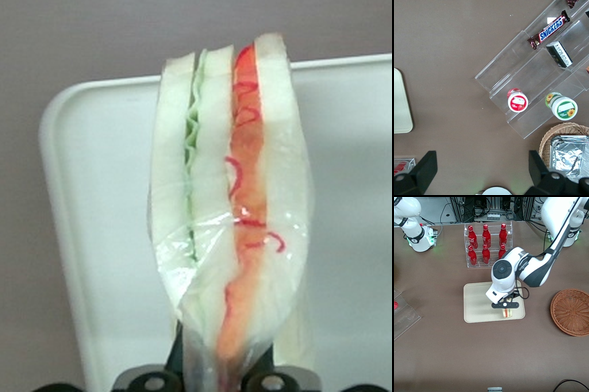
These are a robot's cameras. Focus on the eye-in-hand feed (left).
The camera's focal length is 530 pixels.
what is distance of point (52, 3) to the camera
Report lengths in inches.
12.1 in

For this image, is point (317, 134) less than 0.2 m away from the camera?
no

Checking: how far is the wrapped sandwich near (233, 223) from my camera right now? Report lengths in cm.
14.2 cm

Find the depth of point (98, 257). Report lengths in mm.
341 mm

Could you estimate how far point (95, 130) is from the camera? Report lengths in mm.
320 mm

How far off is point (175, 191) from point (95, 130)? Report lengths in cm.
18.0 cm

